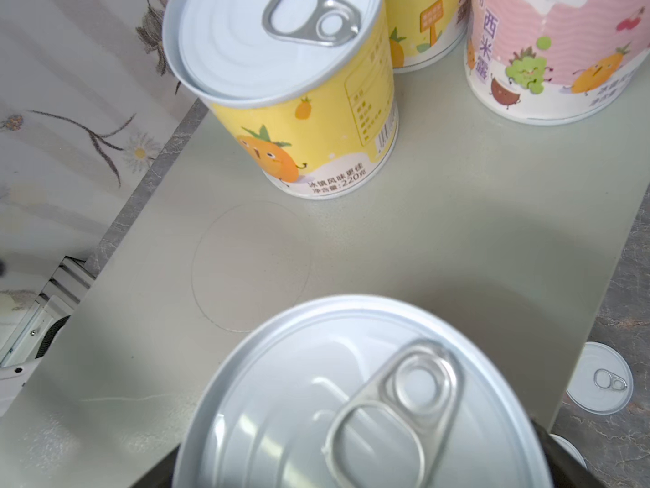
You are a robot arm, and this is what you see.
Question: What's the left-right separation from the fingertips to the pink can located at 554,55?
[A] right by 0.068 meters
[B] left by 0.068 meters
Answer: [A]

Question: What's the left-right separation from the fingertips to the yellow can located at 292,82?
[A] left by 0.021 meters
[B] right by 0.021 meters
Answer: [A]

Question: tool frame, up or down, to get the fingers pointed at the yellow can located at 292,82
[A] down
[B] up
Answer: [B]

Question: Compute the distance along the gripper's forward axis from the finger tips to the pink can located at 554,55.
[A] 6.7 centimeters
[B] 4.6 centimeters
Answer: [A]

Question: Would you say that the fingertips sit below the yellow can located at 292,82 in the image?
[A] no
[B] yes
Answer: [B]

